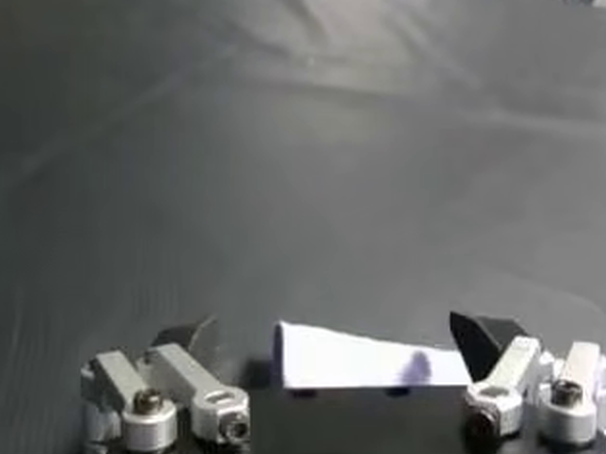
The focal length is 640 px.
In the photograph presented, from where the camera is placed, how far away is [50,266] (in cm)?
24.9

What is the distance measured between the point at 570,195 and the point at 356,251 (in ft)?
0.462

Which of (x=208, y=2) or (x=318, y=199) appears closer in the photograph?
(x=318, y=199)

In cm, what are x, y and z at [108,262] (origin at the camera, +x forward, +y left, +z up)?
(25.5, 7.7, -1.4)

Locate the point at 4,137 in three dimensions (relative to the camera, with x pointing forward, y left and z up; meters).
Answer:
(0.288, 0.136, 0.041)

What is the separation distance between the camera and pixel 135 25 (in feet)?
1.204

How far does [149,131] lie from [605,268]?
23.6cm

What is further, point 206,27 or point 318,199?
point 206,27

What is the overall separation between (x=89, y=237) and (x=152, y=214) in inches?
1.12

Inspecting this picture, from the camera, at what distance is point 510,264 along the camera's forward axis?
30.1 cm

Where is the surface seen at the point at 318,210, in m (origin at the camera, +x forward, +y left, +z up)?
(0.298, -0.007, 0.008)

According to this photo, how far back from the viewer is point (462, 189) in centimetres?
33.0

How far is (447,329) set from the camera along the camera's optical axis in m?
0.268

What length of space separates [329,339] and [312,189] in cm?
9.5

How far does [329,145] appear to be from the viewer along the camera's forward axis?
1.086 ft

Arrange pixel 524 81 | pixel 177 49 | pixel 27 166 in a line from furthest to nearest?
pixel 524 81 → pixel 177 49 → pixel 27 166

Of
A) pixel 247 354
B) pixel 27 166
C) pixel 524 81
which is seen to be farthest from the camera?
pixel 524 81

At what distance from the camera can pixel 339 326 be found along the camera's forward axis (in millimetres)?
258

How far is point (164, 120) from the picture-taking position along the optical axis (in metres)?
0.317

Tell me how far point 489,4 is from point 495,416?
1.345 ft

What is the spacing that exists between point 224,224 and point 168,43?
13.9 cm

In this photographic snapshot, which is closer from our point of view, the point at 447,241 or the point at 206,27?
the point at 447,241

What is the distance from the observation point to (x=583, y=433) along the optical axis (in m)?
0.155
